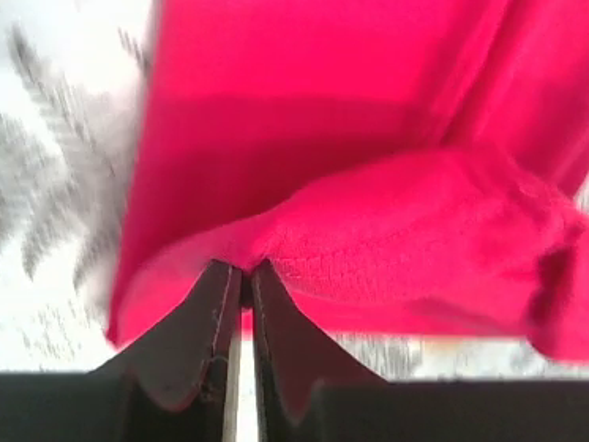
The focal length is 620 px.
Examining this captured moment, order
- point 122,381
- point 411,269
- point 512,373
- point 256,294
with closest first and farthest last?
point 122,381
point 256,294
point 411,269
point 512,373

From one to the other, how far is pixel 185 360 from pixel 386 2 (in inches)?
5.77

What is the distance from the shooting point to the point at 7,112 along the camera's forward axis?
0.574 feet

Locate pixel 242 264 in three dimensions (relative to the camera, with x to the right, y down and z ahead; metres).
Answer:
(-0.012, 0.009, 0.137)

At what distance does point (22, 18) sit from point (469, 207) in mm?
139

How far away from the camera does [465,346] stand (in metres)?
0.35

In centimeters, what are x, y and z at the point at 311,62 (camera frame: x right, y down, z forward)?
(0.5, -5.1, 19.8)

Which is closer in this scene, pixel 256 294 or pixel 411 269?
pixel 256 294

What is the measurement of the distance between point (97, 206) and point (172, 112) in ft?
0.15

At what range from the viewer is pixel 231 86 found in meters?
0.19

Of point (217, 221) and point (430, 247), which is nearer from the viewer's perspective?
point (430, 247)

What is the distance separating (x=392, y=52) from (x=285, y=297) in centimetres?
12.0

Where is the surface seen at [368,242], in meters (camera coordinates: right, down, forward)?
(0.020, 0.006, 0.173)

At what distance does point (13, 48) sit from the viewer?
0.16 metres

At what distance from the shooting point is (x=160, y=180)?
0.669ft

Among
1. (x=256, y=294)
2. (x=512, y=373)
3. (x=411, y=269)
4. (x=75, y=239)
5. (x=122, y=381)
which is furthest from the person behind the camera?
(x=512, y=373)

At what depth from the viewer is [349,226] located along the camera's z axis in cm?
16.8

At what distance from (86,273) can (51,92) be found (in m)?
0.08

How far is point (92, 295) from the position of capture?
0.23 metres

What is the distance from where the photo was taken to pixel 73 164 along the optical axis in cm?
19.4

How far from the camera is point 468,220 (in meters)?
0.19

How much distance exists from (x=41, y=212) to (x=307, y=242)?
0.320 feet
